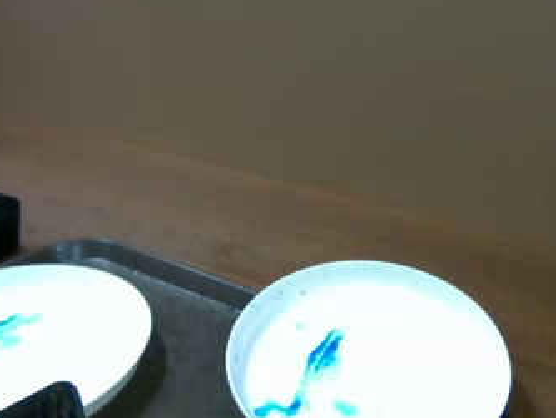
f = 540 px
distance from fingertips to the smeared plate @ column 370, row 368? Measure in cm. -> 28
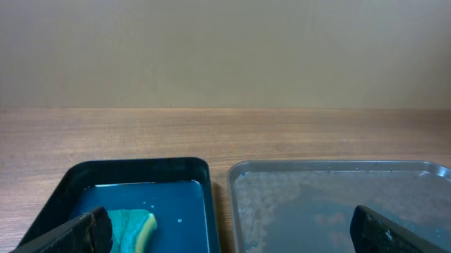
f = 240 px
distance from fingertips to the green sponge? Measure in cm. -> 20
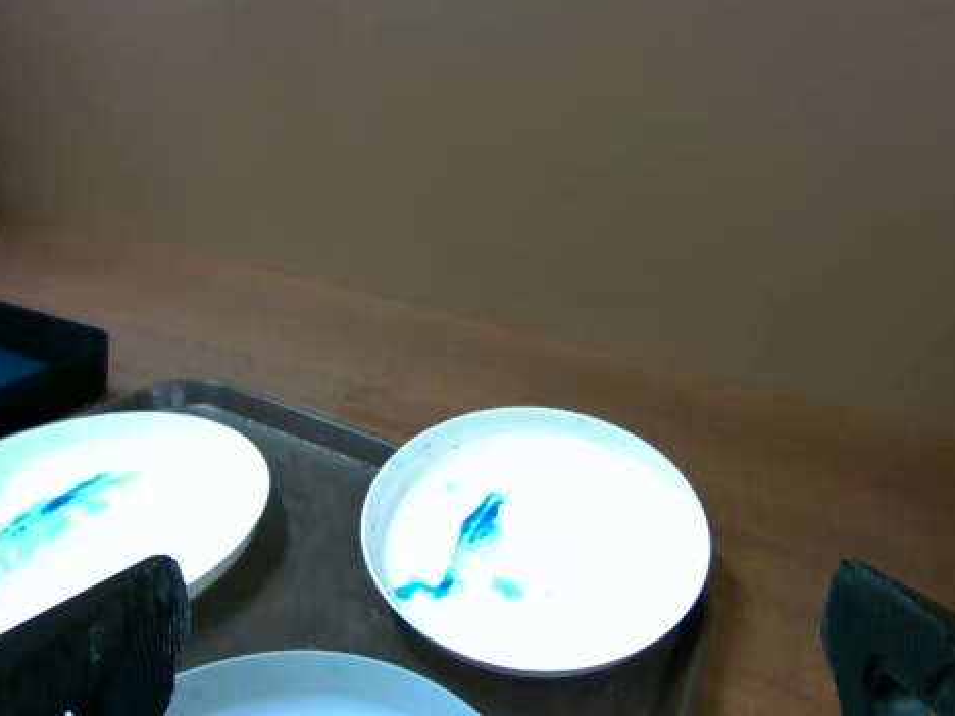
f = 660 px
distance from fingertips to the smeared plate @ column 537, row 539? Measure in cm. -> 28
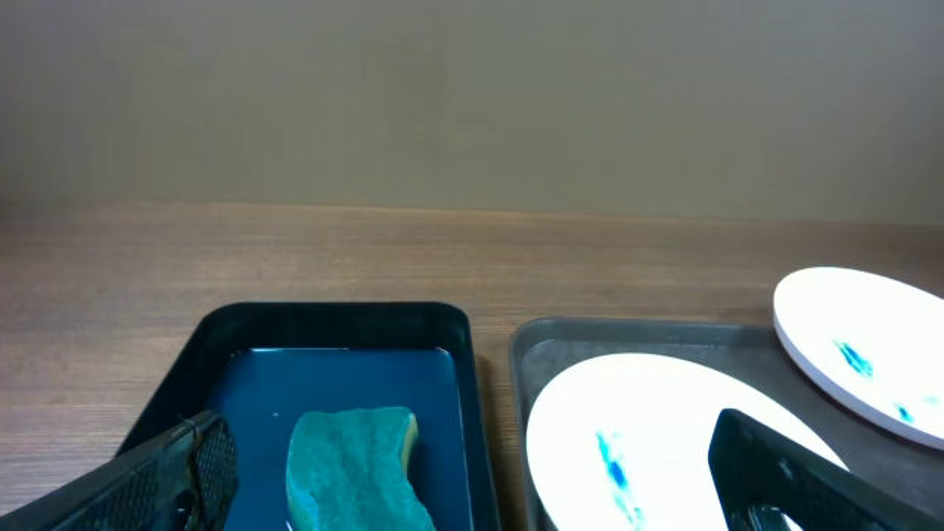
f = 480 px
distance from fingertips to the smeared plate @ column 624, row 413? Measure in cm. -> 26
